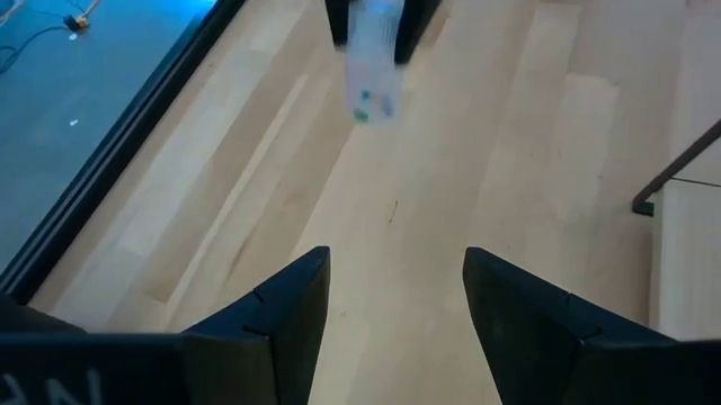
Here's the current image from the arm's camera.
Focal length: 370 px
Relative to my fingertips, how far to the side is the bottle? Answer: Left by 0.5 cm.
Along the gripper's pointing direction, would the bottle lie beyond a 30 cm advance? Answer: No.
Vertically, in the tool's frame, how far is it from the tool tip's line to the bottle? Answer: Up by 5.3 cm.
